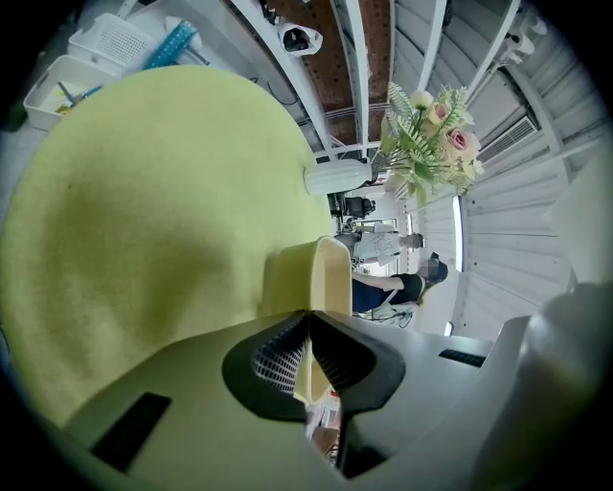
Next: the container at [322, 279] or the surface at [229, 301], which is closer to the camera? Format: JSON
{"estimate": "surface at [229, 301]"}
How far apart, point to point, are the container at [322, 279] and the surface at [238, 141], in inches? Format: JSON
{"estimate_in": 7.3}
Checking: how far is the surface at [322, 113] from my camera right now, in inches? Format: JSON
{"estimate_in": 55.5}
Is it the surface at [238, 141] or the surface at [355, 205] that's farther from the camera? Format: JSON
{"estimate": "surface at [355, 205]"}
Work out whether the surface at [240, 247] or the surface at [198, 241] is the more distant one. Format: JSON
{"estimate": "surface at [240, 247]"}
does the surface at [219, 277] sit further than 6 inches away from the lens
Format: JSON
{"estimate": false}
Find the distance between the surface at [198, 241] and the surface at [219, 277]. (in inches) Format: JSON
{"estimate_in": 1.3}
